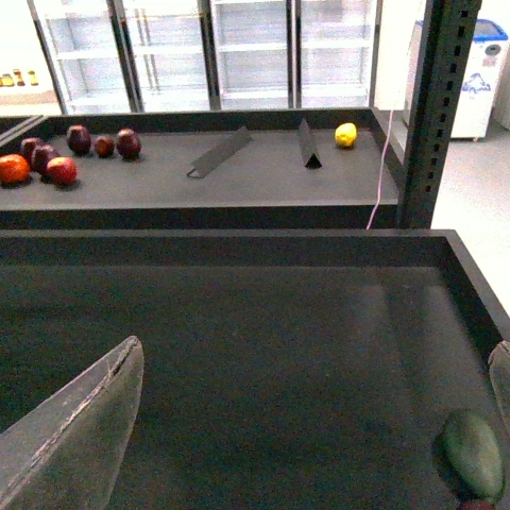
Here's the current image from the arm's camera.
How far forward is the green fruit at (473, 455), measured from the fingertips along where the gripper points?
8.0 in more.

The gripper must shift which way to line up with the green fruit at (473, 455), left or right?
Confirmed: right.

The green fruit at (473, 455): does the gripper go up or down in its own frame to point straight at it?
It's down.

